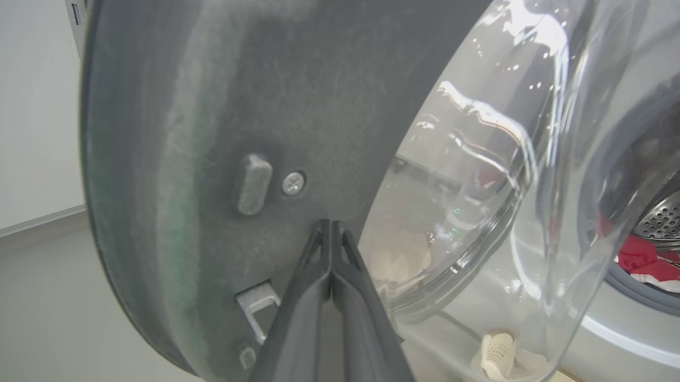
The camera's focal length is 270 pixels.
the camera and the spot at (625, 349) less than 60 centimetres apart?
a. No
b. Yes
b. Yes
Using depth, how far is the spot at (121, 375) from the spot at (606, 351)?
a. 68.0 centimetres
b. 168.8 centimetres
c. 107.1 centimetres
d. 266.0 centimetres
a. 68.0 centimetres
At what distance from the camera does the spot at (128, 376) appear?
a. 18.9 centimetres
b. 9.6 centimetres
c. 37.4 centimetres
c. 37.4 centimetres
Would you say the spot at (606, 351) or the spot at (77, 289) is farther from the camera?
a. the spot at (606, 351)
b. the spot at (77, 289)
b. the spot at (77, 289)
